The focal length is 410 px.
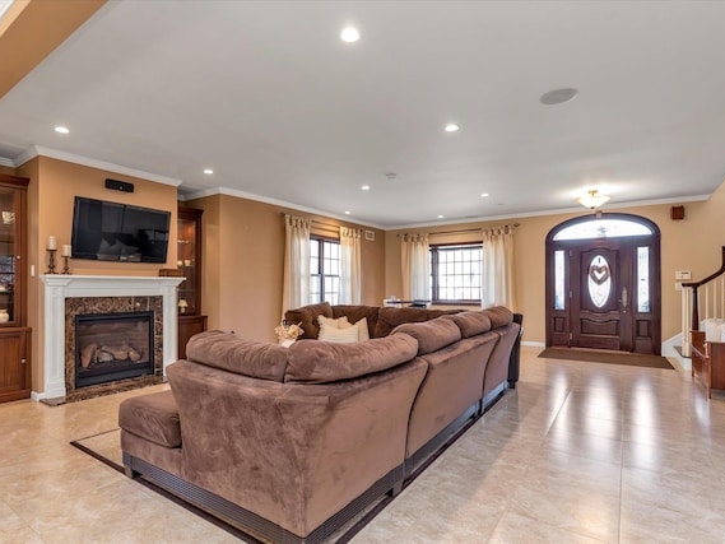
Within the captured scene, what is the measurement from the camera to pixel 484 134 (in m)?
3.82

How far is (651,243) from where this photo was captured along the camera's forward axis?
6.97 meters

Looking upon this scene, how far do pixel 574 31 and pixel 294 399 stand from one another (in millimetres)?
2398

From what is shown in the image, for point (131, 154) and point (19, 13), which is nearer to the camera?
point (19, 13)

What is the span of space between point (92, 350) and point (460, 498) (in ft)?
14.1

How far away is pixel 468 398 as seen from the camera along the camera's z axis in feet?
11.0

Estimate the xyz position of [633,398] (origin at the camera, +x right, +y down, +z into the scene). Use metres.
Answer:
(2.85, 1.33, 4.37)

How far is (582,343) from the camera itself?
7566 millimetres

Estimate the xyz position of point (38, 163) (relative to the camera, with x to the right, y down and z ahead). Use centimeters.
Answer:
(-336, -112, 420)

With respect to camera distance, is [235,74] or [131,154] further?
[131,154]

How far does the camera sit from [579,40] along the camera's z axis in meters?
2.34

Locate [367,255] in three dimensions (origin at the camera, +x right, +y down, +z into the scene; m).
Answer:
(0.11, -0.37, 9.16)

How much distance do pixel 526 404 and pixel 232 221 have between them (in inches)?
178

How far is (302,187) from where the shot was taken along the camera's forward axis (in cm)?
590

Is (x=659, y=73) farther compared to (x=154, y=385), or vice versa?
(x=154, y=385)

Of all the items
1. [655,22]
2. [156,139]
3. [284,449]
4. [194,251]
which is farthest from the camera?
[194,251]

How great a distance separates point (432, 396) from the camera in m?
2.59

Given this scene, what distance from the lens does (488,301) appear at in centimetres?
824

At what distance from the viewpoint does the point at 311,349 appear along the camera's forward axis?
1721mm

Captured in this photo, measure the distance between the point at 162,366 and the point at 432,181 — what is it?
4.24 m

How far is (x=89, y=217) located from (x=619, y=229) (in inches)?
318

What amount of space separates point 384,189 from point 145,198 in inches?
125

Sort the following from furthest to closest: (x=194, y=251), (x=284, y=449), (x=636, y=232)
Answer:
(x=636, y=232)
(x=194, y=251)
(x=284, y=449)
